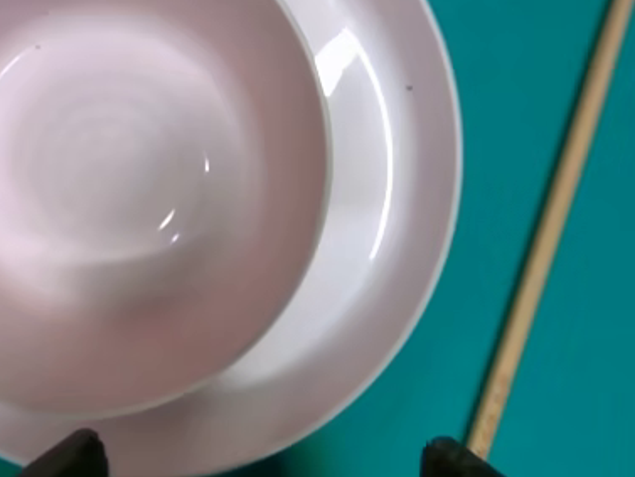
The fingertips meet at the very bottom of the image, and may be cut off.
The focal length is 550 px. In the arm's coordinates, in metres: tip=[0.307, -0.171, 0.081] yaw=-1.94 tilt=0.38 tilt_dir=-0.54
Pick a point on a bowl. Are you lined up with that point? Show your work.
Bowl: pixel (56, 123)
Spot straight below the gripper: (246, 357)
Gap right in the picture ≈ -0.057 m
Gap up in the picture ≈ 0.070 m
Picture right, in the arm's axes = (cos(yaw), sin(yaw)) = (cos(-1.94), sin(-1.94)) = (-0.361, -0.933)
Picture up, in the arm's axes = (-sin(yaw), cos(yaw)) = (0.933, -0.361)
Move = gap right × picture right + gap up × picture up = -0.057 × (-0.361, -0.933) + 0.070 × (0.933, -0.361) = (0.086, 0.028) m
Target = tip + move = (0.307, -0.171) + (0.086, 0.028) = (0.393, -0.143) m
Length of the move = √(0.086² + 0.028²) = 0.090 m
Lined up (within 0.02 m)? 0.090 ≥ 0.02, so no
